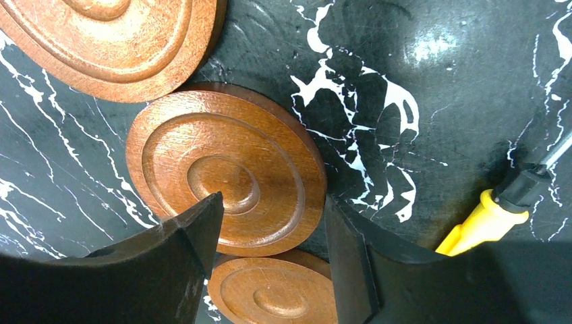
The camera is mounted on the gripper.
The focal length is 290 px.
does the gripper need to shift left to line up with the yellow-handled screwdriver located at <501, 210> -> no
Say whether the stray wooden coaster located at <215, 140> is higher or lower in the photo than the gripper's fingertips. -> higher
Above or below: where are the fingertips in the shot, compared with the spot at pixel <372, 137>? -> below
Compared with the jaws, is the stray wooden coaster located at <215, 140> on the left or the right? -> left
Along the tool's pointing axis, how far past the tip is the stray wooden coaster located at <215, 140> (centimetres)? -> 1.8 centimetres
